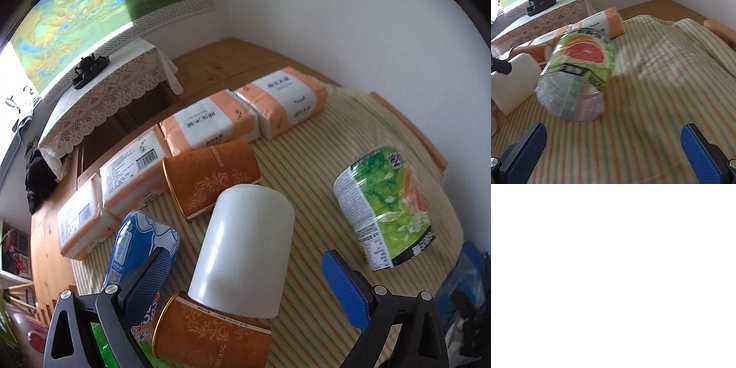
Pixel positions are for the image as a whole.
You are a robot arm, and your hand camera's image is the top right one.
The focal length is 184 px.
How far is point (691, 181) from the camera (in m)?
0.119
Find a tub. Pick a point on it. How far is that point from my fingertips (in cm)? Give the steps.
Where the fingertips would meet: at (614, 124), depth: about 12.9 cm
Tub: at (576, 76), depth: about 17.6 cm
Ahead = object depth - fingertip depth = 17.6 - 12.9 = 4.7 cm
Right of the fingertips: about -3.6 cm
Down from the fingertips: about -3.4 cm
Distance = sqrt(ahead^2 + right^2 + down^2) = sqrt(4.7^2 + (-3.6)^2 + (-3.4)^2) = 6.8 cm
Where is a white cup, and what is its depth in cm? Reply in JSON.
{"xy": [517, 82], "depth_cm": 26.7}
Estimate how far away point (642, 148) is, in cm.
16.5
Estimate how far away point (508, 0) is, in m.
1.531
